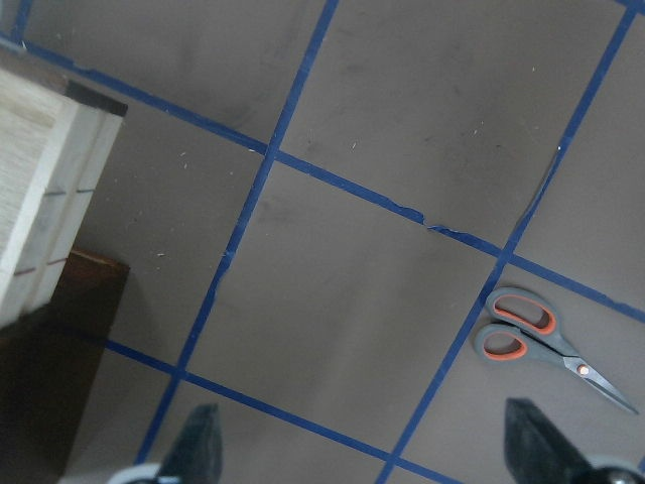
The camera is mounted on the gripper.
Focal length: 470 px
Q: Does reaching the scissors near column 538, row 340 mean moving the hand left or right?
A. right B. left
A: A. right
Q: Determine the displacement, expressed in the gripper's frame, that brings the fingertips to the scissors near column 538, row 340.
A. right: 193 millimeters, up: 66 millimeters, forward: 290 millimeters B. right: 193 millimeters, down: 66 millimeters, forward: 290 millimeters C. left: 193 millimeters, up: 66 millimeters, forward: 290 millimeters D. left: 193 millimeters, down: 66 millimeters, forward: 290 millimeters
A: B. right: 193 millimeters, down: 66 millimeters, forward: 290 millimeters
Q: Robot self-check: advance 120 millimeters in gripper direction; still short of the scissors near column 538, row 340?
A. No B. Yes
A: B. Yes
